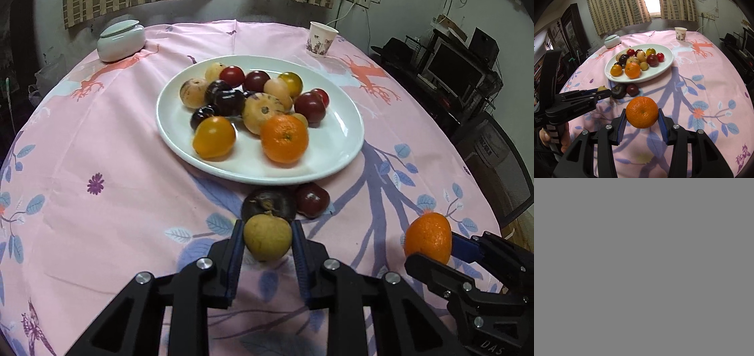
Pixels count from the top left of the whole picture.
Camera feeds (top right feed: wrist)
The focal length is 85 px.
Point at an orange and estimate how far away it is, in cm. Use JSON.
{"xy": [642, 112], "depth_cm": 10.1}
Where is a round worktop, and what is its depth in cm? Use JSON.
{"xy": [706, 65], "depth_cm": 22.4}
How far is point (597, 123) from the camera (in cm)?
18.0
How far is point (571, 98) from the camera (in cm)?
9.7
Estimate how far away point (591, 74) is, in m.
0.360
